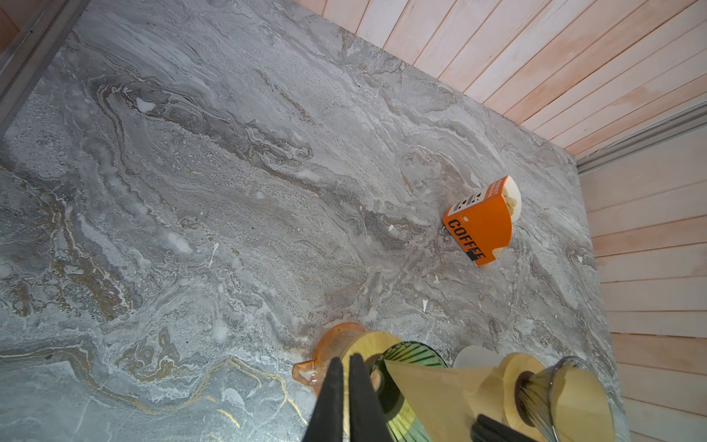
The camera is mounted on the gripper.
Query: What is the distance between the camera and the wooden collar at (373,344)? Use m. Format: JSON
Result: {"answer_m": 0.258}
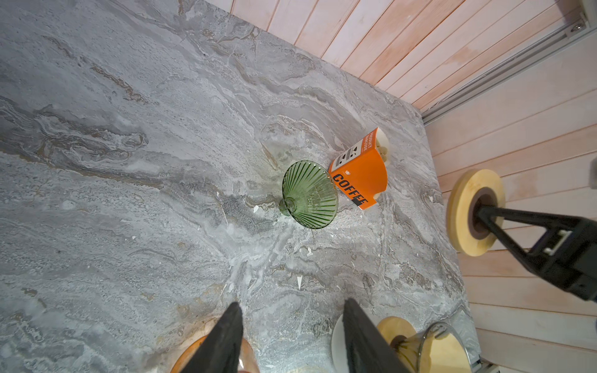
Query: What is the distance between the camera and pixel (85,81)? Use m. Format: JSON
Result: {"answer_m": 0.268}
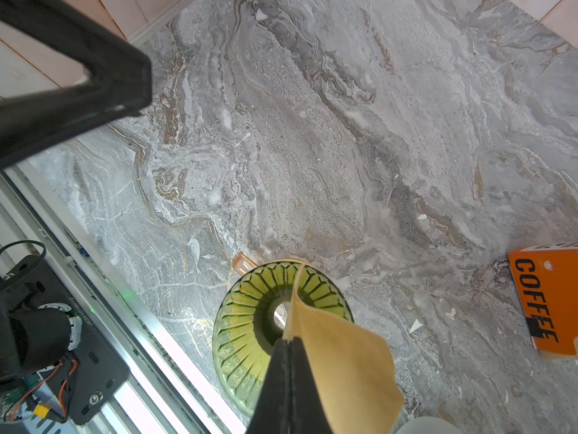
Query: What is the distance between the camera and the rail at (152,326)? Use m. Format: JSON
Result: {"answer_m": 0.307}
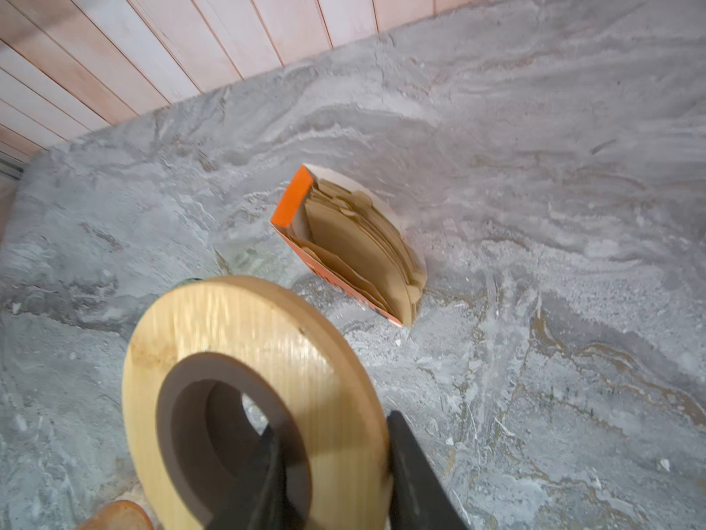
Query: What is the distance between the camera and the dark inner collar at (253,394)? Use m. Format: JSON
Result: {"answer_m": 0.080}
